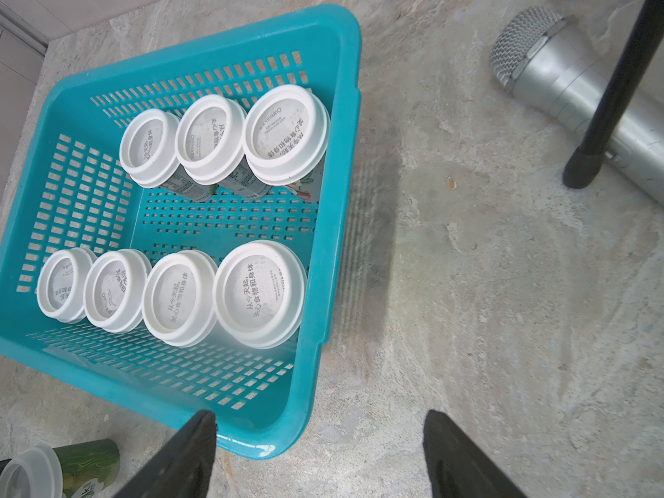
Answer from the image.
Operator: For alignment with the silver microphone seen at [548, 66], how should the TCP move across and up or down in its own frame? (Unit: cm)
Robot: Go 15.5 cm to the right and 11.5 cm up.
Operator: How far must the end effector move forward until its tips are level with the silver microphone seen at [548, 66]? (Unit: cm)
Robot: That'd be 16.5 cm.
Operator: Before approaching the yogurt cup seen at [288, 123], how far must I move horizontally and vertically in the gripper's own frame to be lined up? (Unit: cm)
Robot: The alignment correction needed for the yogurt cup seen at [288, 123] in the gripper frame is 2.8 cm to the left and 8.1 cm up.
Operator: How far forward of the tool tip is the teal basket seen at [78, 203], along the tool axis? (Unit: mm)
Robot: The teal basket seen at [78, 203]: 258 mm.
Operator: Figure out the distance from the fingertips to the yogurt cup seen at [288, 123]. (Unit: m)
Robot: It's 0.207 m.
